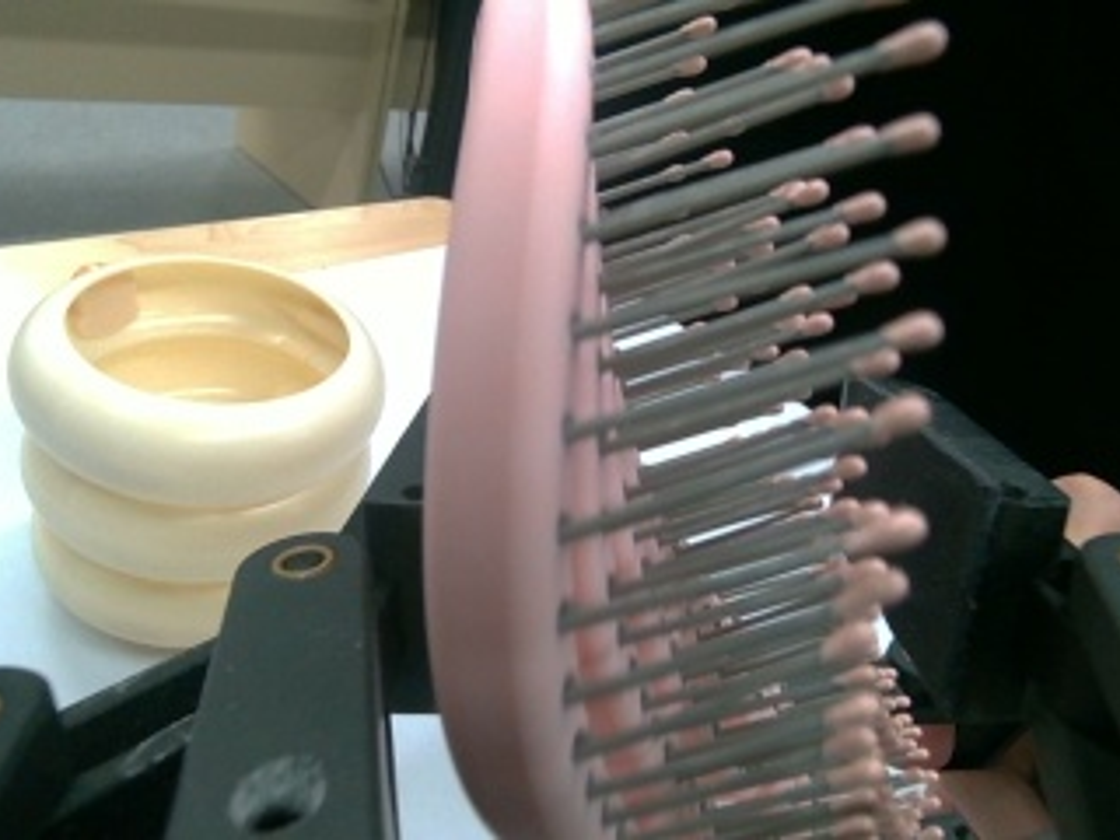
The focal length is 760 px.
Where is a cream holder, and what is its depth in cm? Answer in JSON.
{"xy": [197, 372], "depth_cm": 26.8}
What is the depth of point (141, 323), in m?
0.26
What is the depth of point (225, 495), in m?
0.21
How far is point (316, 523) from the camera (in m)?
0.24
